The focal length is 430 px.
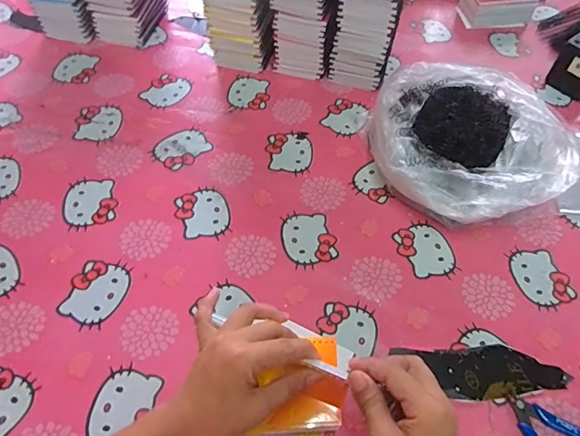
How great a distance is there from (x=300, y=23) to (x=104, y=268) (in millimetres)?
475

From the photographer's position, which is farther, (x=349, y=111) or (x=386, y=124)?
(x=349, y=111)

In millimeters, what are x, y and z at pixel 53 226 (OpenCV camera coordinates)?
(-328, 9, 634)

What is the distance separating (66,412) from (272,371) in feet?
0.935

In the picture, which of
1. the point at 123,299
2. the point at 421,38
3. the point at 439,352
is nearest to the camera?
the point at 439,352

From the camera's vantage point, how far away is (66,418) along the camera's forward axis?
0.506m

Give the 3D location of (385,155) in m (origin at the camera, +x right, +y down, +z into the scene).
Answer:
(0.136, -0.090, 0.597)

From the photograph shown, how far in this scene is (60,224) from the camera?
0.635 metres

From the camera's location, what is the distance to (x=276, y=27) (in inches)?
28.02

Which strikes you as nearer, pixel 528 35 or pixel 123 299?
pixel 123 299

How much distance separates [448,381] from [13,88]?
835 mm

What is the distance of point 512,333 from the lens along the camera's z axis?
0.530 meters

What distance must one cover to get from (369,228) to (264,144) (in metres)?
0.222

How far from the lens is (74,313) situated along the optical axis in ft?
1.853

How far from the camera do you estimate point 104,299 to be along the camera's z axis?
575mm

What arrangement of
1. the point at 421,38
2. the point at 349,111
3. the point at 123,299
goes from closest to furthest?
the point at 123,299 < the point at 349,111 < the point at 421,38

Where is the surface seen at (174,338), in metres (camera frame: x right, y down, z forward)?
(-0.137, 0.143, 0.547)

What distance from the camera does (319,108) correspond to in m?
0.740

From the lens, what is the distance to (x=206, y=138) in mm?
711

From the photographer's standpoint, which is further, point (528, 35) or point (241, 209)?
point (528, 35)

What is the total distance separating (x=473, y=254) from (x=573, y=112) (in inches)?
15.40

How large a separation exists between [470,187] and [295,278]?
0.851 feet

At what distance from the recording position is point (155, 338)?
0.547 meters
